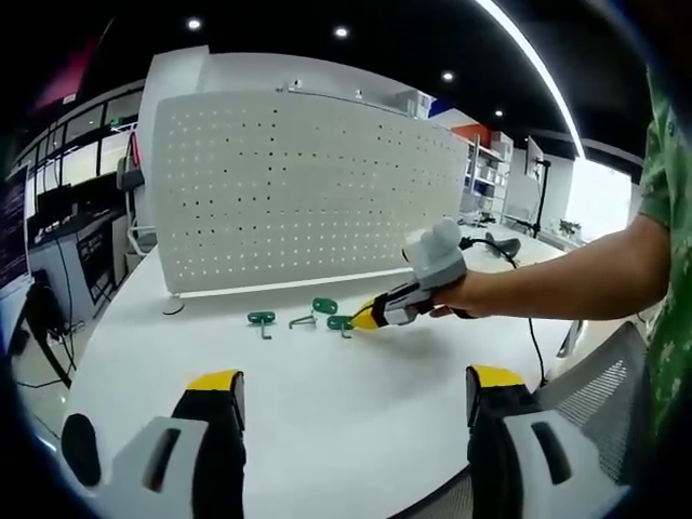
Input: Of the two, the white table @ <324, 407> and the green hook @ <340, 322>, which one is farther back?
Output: the green hook
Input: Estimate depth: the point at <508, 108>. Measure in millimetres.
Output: 2765 mm
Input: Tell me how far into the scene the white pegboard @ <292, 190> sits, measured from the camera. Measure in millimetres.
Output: 381 mm
